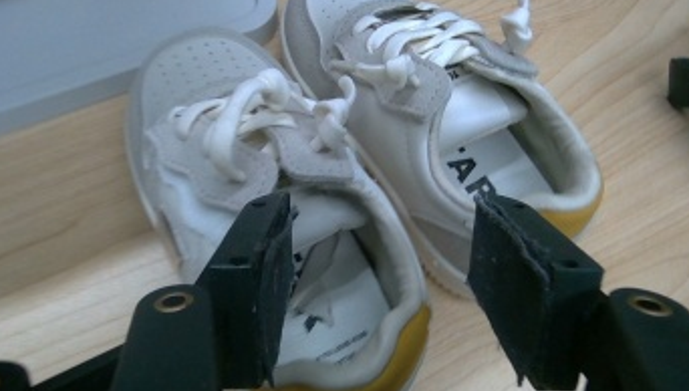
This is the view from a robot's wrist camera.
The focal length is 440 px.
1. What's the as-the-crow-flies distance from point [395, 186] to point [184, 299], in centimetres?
9.2cm
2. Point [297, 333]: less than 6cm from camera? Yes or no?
No
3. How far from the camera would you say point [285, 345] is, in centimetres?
14.2cm
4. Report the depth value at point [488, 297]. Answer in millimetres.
91mm
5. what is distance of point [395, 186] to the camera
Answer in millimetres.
147mm
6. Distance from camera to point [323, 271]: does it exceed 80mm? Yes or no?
Yes
